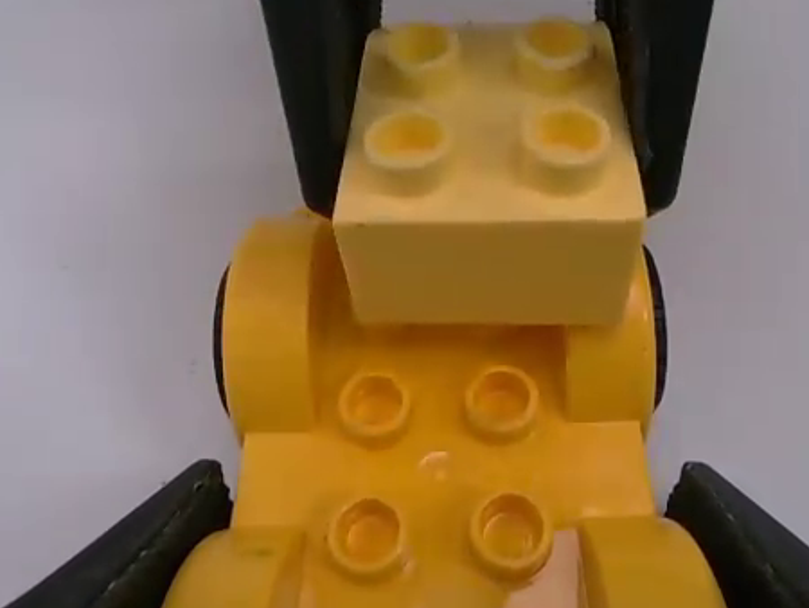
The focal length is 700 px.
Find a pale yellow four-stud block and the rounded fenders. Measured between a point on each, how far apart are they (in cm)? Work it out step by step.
Pale yellow four-stud block: pixel (489, 198), depth ≈ 7.6 cm
Rounded fenders: pixel (268, 335), depth ≈ 9.0 cm
Difference in the image plane ≈ 3.2 cm
Depth difference = 9.0 - 7.6 = 1.4 cm
Total distance = √(difference in the image plane² + depth difference²) = √(3.2² + 1.4²) = 3.5 cm
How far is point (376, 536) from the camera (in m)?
0.08
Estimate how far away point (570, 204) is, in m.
0.08
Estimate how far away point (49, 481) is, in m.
0.11
